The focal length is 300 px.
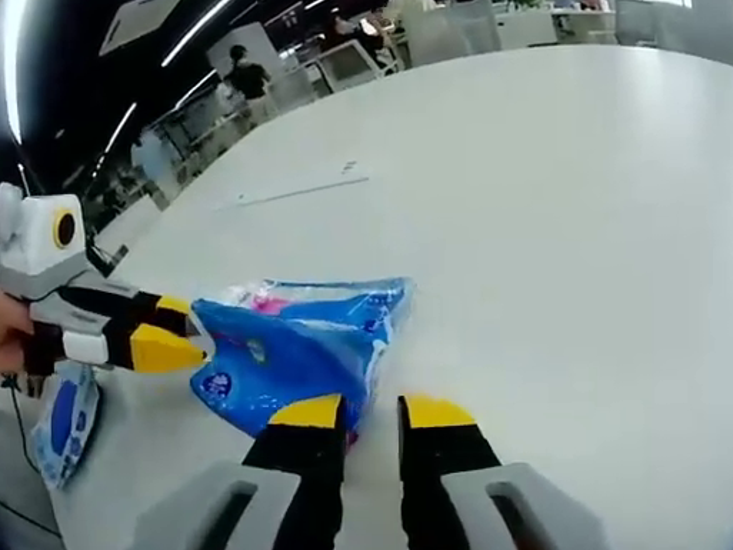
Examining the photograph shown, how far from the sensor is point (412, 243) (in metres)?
0.200

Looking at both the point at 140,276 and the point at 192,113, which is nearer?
the point at 140,276

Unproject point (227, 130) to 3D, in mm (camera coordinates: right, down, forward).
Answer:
(-2007, -2063, 3665)

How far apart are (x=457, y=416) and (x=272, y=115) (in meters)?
3.239

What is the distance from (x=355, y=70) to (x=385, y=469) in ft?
8.190

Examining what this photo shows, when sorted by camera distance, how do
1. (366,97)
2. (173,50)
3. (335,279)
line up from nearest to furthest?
1. (335,279)
2. (366,97)
3. (173,50)

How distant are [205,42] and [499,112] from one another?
234.95 inches

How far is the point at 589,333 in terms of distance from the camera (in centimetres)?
10.9

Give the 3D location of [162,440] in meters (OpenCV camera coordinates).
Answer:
(-0.152, 0.127, 0.162)

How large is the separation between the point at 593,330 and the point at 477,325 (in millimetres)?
59

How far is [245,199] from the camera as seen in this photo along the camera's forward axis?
0.419m

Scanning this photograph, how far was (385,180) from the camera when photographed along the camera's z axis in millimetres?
275

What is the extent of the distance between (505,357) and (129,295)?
9.81 inches

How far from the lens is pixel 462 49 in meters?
1.021

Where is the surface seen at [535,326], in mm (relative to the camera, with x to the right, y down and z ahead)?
(79, 25, 125)

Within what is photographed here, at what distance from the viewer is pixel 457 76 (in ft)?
1.547

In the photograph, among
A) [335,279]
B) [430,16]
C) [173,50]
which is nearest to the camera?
[335,279]

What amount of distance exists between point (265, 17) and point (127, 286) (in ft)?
20.203

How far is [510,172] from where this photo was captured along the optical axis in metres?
0.209

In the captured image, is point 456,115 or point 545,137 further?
point 456,115

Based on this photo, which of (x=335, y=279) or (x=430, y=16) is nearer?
(x=335, y=279)

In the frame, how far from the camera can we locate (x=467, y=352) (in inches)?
5.24

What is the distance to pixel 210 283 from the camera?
0.932 ft
